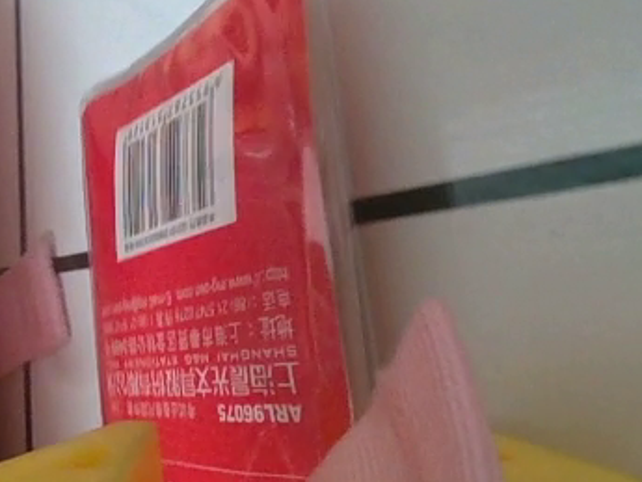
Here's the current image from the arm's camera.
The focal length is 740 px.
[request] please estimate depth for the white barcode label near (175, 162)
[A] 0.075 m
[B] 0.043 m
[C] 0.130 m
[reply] C
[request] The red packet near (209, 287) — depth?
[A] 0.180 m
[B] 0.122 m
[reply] B
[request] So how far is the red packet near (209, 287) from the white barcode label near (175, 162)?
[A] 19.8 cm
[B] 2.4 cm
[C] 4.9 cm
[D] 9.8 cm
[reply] B
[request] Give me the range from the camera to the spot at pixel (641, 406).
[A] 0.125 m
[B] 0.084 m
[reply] B
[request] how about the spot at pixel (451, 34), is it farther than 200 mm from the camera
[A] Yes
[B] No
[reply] B
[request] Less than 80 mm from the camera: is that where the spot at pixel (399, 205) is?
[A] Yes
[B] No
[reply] B
